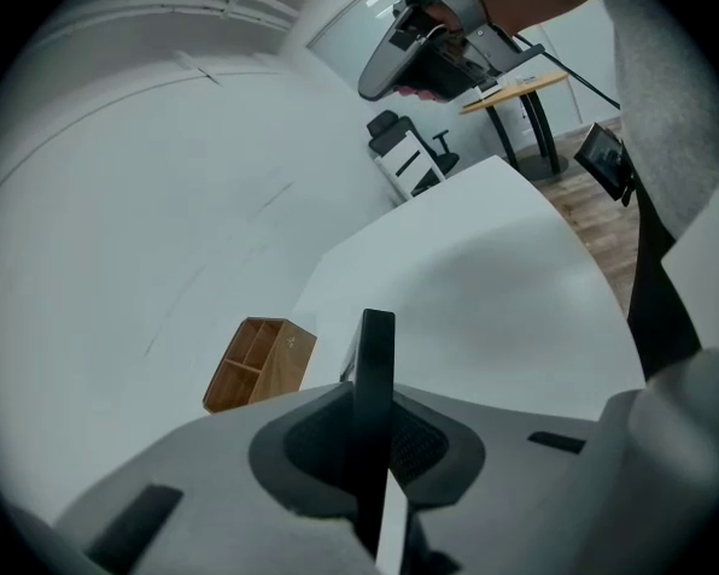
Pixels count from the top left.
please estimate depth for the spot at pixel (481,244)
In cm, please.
20.3 cm.
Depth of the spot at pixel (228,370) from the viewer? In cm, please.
28.1 cm.
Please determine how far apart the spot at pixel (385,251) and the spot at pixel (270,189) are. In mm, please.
778 mm.
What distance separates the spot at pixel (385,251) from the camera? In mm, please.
365 mm.
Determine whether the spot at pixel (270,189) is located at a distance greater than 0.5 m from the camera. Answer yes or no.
Yes.
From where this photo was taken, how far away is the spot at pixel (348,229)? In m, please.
1.150 m.
